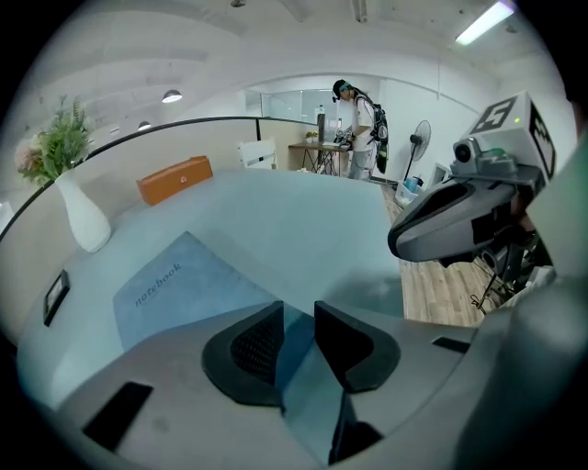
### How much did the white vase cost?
The photo doesn't show the vase's price, so I can't tell.

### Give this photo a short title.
Robot gripper at a table

### What is the depth value of the orange box @ 174,180, in m? Format: JSON
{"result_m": 0.331}

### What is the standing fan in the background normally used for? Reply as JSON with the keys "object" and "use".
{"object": "standing fan", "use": "moving air to cool people or a room"}

